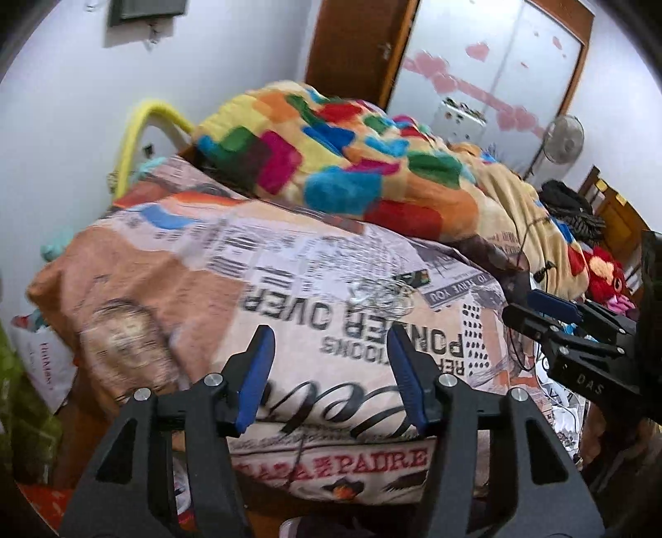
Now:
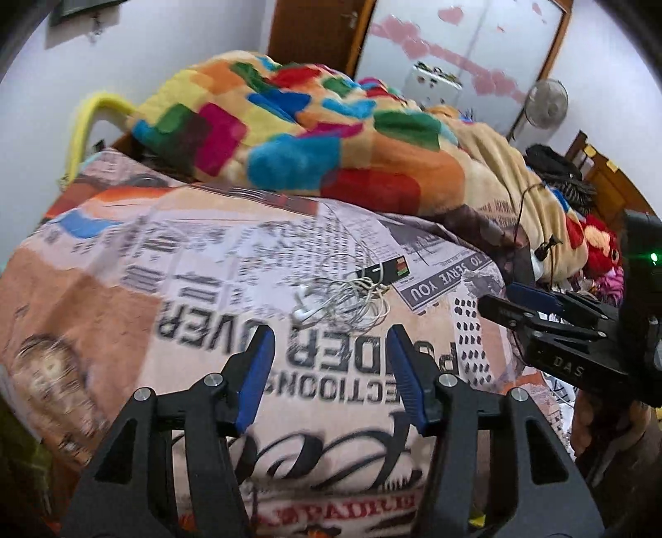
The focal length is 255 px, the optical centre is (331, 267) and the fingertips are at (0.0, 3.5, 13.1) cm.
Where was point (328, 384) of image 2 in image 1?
[371, 350]
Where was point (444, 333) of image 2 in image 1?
[453, 327]
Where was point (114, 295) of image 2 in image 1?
[201, 276]
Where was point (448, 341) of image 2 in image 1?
[456, 333]
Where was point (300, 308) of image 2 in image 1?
[353, 297]
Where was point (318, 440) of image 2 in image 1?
[361, 390]
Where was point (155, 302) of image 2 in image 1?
[239, 285]
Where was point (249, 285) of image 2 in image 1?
[316, 279]
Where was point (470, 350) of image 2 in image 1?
[473, 341]
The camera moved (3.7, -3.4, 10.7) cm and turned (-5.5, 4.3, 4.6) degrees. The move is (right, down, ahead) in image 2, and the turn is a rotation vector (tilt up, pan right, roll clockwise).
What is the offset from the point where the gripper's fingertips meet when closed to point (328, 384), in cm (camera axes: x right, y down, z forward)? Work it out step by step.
Same point in image 1: (371, 350)
Lens distortion: small
Corrected for the turn = (371, 350) rotated by (5.5, -4.3, -4.6) degrees = (356, 320)
Disparity in y = 320 - 384 = -64 px
Pixels from centre = 320 - 267 = 53 px
Depth = (focal length · move down - pixels from centre · move ahead) / disparity = (255 · (-3.4) - 53 · 10.7) / (-64) = (-867 - 567.1) / (-64) = -1434.1 / (-64) = 22.4 cm
Right of the camera ≈ -0.3 cm
Down from the camera ≈ 11.1 cm
From the fingertips = (right, down, depth) - fingertips = (-0.3, 11.1, 22.4) - (0.0, 3.5, 13.1) = (-0.3, 7.6, 9.3) cm
If I closed now, would that point be between the fingertips? no
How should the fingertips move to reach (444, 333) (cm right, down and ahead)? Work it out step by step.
Same point in image 1: (453, 327)
Lens distortion: noticeable, but triangulation still works here
Corrected for the turn = (453, 327) rotated by (5.5, -4.3, -4.6) degrees = (432, 291)
Disparity in y = 291 - 333 = -42 px
Pixels from centre = 291 - 267 = 24 px
Depth = (focal length · move down - pixels from centre · move ahead) / disparity = (255 · (-3.4) - 24 · 10.7) / (-42) = (-867 - 256.8) / (-42) = -1123.8 / (-42) = 26.8 cm
Right of the camera ≈ 13.0 cm
Down from the camera ≈ 7.7 cm
From the fingertips = (right, down, depth) - fingertips = (13.0, 7.7, 26.8) - (0.0, 3.5, 13.1) = (13.0, 4.2, 13.7) cm
If I closed now, would that point be between the fingertips? no
